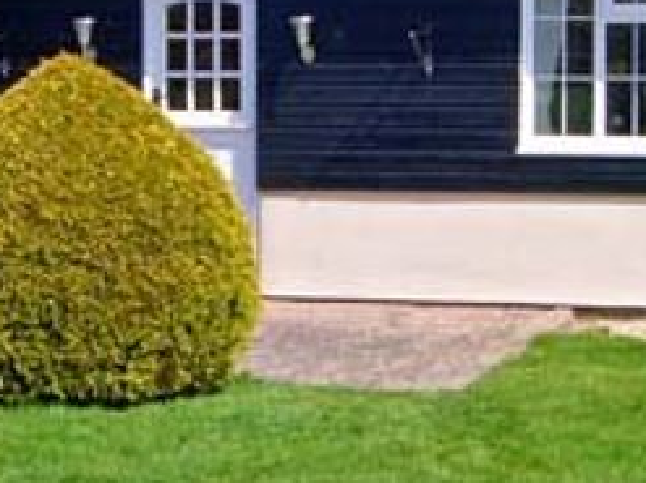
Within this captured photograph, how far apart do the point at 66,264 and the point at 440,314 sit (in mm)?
5056

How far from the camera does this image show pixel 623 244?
14373 millimetres

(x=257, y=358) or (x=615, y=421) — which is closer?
(x=615, y=421)

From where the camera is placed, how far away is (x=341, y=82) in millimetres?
14913

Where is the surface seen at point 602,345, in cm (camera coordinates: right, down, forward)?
(183, 68, 1266)

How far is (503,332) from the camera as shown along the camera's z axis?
13.3 m

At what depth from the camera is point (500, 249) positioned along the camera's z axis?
1464 cm

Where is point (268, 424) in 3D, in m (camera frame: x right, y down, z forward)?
(-0.27, 0.90, 9.55)

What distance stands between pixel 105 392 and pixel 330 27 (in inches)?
220

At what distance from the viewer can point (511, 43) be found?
570 inches

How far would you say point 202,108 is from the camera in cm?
1547

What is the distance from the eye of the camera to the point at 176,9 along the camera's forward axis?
606 inches

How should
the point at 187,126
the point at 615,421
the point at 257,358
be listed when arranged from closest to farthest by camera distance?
1. the point at 615,421
2. the point at 257,358
3. the point at 187,126

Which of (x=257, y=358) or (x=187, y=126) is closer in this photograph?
(x=257, y=358)

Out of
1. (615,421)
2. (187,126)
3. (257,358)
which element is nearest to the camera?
(615,421)

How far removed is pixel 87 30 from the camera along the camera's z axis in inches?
605

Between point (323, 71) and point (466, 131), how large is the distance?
4.08 ft

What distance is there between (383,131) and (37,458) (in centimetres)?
665

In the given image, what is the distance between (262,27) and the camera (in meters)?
15.1

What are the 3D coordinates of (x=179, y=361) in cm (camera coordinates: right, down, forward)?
(-76, 63, 1011)

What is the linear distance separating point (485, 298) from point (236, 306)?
472cm

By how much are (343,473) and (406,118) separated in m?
6.64
